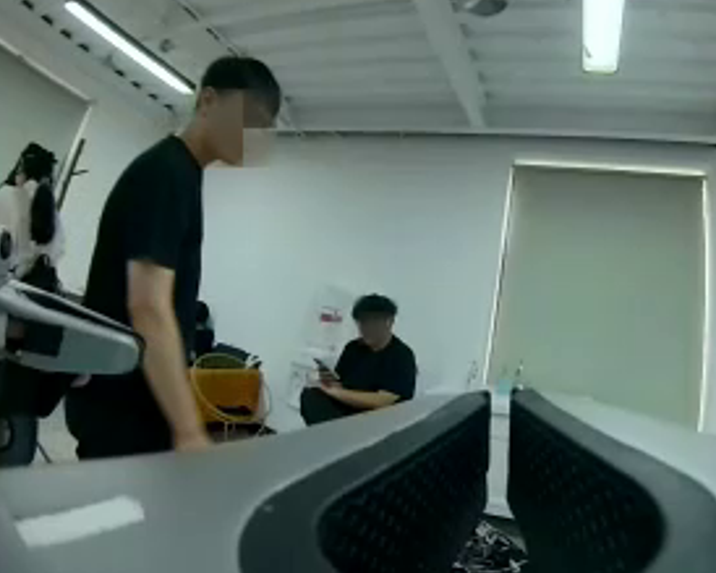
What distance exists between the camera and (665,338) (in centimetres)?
217.4

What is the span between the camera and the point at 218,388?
3.123m

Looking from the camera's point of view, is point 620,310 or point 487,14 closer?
point 487,14

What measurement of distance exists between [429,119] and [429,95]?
198 mm

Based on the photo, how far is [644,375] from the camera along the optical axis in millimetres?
2223

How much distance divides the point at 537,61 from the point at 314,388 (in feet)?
7.504

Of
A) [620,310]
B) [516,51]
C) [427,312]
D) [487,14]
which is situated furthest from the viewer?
[427,312]

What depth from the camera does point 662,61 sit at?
1577 millimetres

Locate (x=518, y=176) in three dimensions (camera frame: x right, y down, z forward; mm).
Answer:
(1222, -841, 2825)

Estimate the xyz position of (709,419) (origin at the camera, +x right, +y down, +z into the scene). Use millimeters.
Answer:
(2109, 1001, 1891)

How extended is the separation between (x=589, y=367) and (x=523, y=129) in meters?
1.777

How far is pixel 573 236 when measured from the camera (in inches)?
100.97

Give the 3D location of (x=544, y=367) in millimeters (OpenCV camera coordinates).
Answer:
(1243, 609, 2570)

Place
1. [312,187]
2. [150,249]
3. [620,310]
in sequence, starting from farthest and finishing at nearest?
[312,187], [620,310], [150,249]

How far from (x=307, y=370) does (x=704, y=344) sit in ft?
9.197

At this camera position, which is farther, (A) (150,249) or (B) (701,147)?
(B) (701,147)

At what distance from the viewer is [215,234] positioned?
400.4 cm

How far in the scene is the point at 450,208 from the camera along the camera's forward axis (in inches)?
116.67

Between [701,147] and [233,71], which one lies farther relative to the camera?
[701,147]

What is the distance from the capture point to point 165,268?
844 mm

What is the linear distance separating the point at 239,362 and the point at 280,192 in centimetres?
150.8

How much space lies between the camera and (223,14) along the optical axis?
93.58 inches

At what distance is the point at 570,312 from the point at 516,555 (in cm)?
158.2
